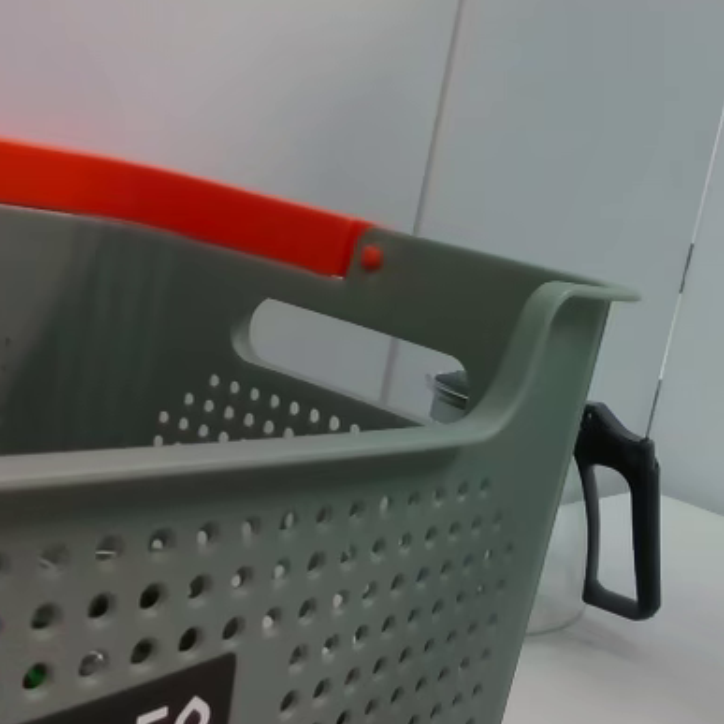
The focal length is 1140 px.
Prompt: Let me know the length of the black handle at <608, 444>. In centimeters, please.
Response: My estimate is 10.0 centimetres.

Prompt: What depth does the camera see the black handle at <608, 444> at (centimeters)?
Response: I'd estimate 56.7 centimetres.

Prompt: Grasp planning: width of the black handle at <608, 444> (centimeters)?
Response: It measures about 3.9 centimetres.

